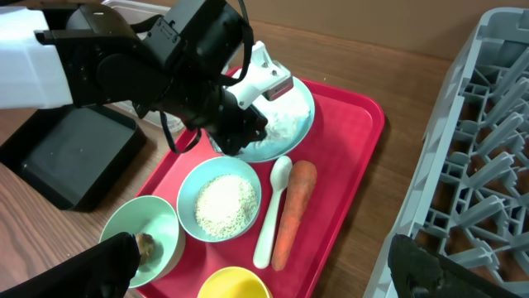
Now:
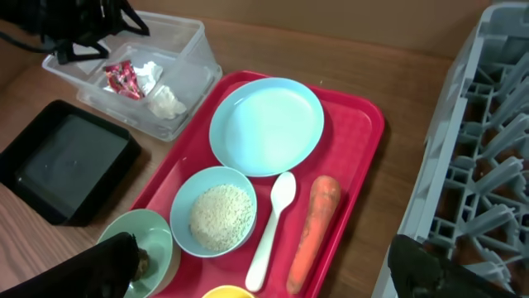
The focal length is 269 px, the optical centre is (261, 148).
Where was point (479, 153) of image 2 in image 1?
[474, 150]
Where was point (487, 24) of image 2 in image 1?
[485, 27]
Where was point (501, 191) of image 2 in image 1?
[493, 186]
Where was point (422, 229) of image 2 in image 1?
[418, 218]
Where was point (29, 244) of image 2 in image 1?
[35, 228]
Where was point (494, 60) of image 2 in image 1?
[491, 63]
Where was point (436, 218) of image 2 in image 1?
[431, 210]
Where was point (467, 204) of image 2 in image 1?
[461, 197]
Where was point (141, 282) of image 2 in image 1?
[147, 266]
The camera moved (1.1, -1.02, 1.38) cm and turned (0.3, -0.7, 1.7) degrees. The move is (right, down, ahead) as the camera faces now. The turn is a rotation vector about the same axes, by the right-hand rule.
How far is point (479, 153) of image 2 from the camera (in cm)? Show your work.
In image 1: (474, 150)
Lens distortion: small
Without the rotation = (474, 150) rotated by (-0.3, 0.7, -1.7) degrees = (479, 145)
Disparity in y = 145 - 153 = -8 px, too small to triangulate
Depth ≈ 33.4 cm
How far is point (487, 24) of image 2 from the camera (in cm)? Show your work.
In image 1: (485, 27)
Lens distortion: small
Without the rotation = (485, 27) rotated by (-0.3, 0.7, -1.7) degrees = (486, 21)
Disparity in y = 21 - 24 = -3 px, too small to triangulate
Depth ≈ 32.2 cm
